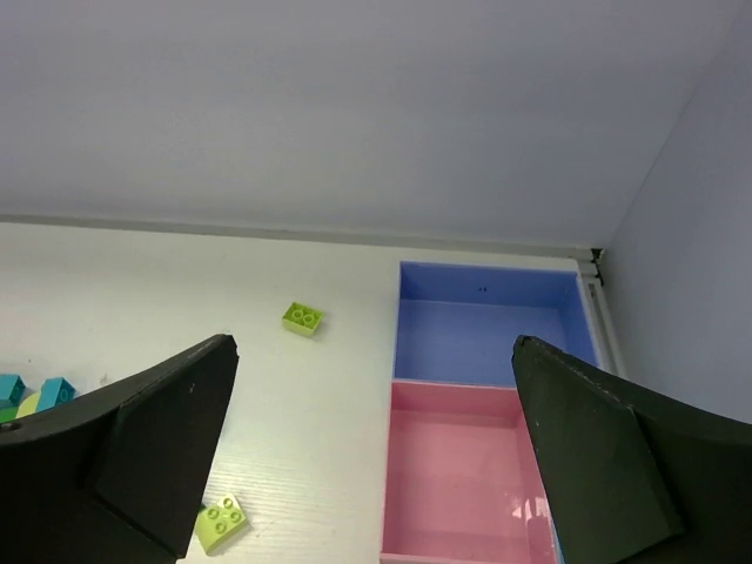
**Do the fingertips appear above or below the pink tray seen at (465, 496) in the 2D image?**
above

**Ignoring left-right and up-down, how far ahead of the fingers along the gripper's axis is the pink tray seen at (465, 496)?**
0.062 m

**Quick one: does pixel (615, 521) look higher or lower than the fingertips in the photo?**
lower

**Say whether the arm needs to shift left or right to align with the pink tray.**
right

